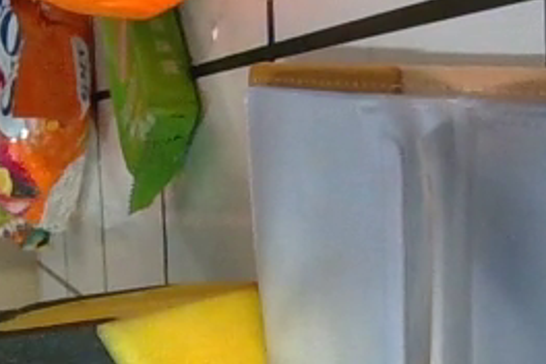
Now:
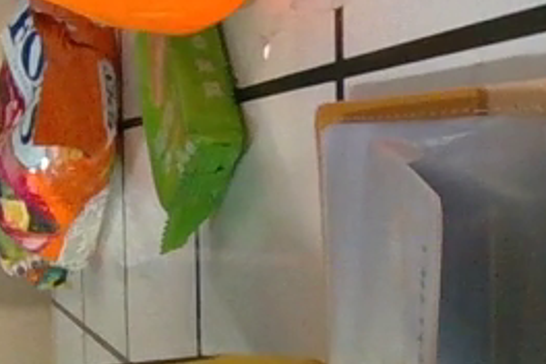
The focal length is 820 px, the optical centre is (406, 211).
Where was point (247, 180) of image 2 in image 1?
[203, 148]
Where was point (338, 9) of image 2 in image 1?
out of view
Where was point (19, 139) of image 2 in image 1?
[0, 111]
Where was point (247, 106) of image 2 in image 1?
[200, 81]
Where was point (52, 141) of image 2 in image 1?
[31, 113]
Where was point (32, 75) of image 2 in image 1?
[10, 51]
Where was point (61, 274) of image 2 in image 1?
[43, 235]
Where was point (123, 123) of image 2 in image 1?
[96, 94]
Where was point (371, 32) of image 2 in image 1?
[294, 20]
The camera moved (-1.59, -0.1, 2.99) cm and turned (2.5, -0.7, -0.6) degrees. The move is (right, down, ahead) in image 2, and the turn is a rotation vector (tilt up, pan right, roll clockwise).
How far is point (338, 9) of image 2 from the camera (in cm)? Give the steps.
Same point in image 1: out of view, so can't triangulate
Depth ≈ 17.0 cm
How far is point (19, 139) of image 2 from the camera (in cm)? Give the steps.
Same point in image 1: (0, 111)
Lens distortion: small
Corrected for the turn = (0, 111) rotated by (-2.5, 0.7, 0.6) degrees = (15, 143)
Disparity in x = 15 − 19 = -4 px, too small to triangulate
Depth ≈ 31.5 cm
